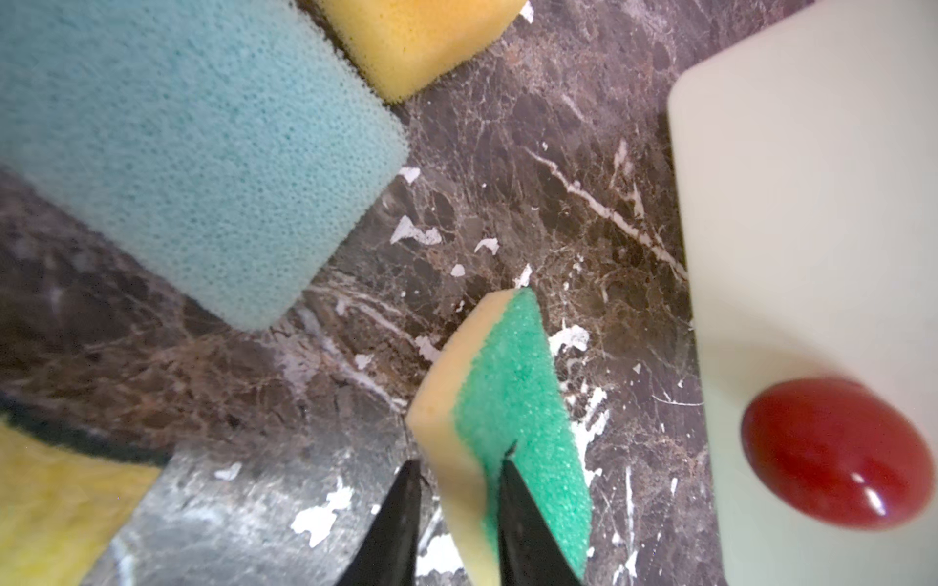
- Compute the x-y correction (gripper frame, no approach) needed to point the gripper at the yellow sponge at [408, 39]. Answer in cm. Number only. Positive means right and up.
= -1.5, 10.7
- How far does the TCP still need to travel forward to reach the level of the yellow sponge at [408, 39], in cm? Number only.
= 5.7
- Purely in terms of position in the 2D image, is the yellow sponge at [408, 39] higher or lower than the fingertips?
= higher
